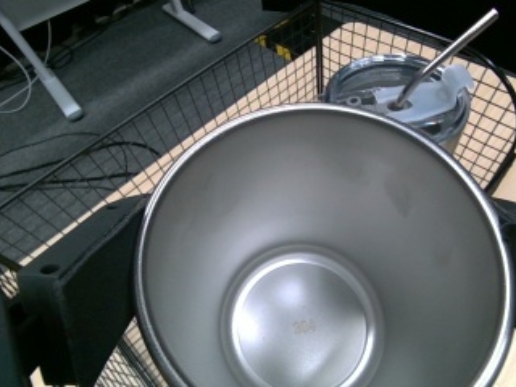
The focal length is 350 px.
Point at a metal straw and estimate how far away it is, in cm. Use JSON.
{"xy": [450, 52], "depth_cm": 19.2}
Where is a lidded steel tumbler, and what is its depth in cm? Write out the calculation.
Pixel: (416, 100)
Opposite edges: (346, 66), (467, 110)
Size in pixels = √((467 − 346)² + (110 − 66)²) = 129 px
Real size ≈ 8.0 cm
Depth = focal length × real size / size in pixels = 350 × 8.0 / 129 = 21.7 cm
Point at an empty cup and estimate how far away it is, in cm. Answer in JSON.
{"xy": [321, 258], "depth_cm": 12.2}
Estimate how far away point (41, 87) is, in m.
1.65
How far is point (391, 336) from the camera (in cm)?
10.4
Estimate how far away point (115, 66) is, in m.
1.70
